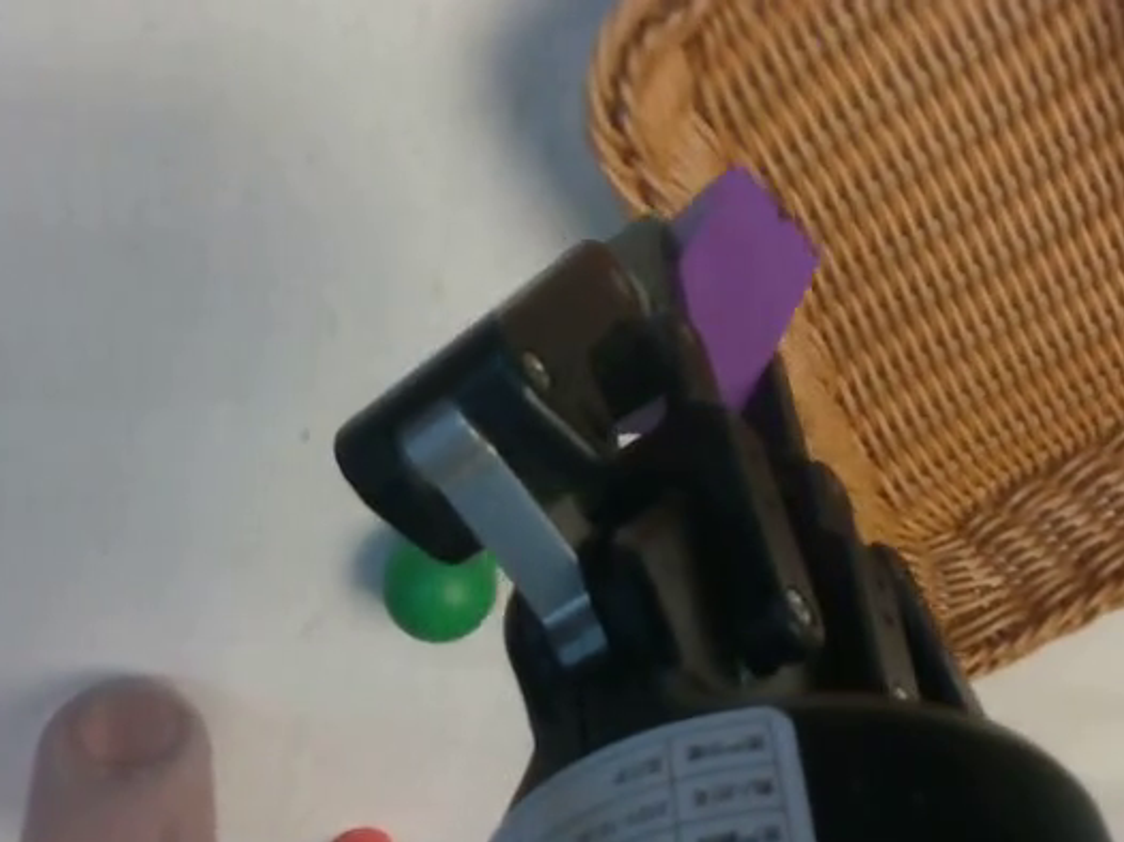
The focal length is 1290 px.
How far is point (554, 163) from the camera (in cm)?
41.4
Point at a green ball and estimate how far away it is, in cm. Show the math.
Position in the image: (436, 599)
Edge pixels: (384, 585), (491, 604)
Apparent span = sqrt((491 - 384)**2 + (604 - 585)**2) = 109 px
Real span ~ 3.9 cm
Depth = focal length * real span / apparent span = 1290 * 3.9 / 109 = 46.2 cm
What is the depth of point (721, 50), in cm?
39.6
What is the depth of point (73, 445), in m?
0.439
